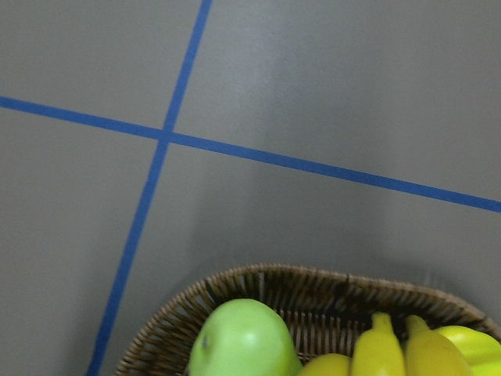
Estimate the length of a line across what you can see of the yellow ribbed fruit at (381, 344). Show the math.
Physical size ≈ 2.7 cm
Opposite edges: (355, 344), (398, 344)
Size in pixels = 398 - 355 = 43 px
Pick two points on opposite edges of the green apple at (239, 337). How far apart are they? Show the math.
Physical size ≈ 6.5 cm
Opposite edges: (197, 337), (290, 337)
Size in pixels = 290 - 197 = 93 px
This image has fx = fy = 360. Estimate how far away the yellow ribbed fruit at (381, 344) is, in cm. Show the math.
Distance = focal length * physical size / size in pixels = 360 * 2.7 / 43 = 22.6 cm
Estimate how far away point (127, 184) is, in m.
0.317
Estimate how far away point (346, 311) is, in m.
0.282
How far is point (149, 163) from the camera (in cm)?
32.2
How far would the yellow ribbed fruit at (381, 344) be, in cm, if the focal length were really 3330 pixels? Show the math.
Distance = focal length * physical size / size in pixels = 3330 * 2.7 / 43 = 209.1 cm
